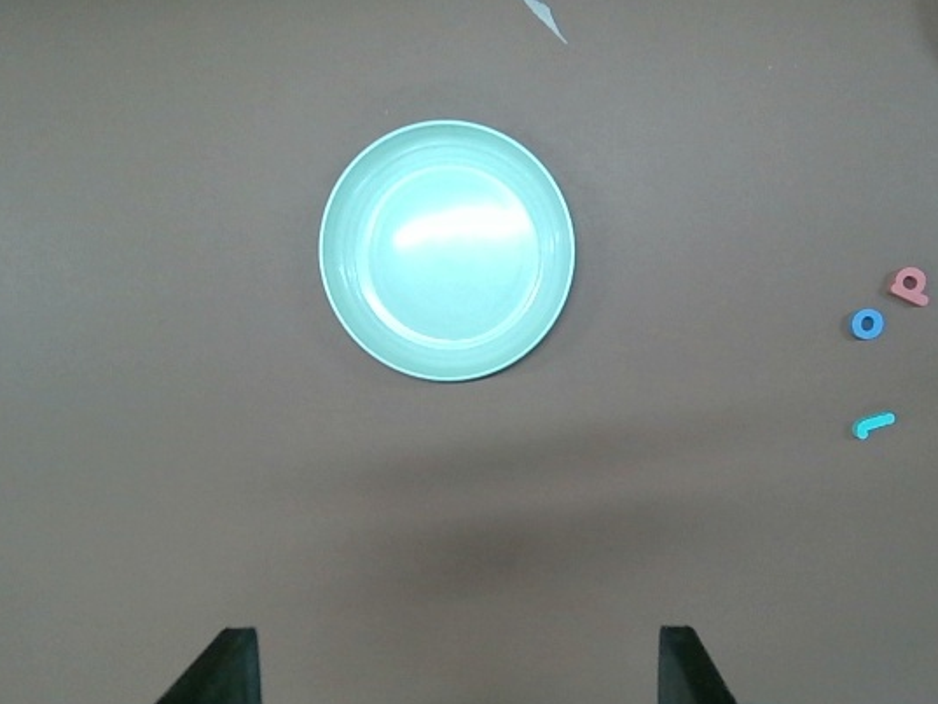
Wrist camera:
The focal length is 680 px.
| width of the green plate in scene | 19.6 cm |
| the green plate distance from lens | 53.8 cm |
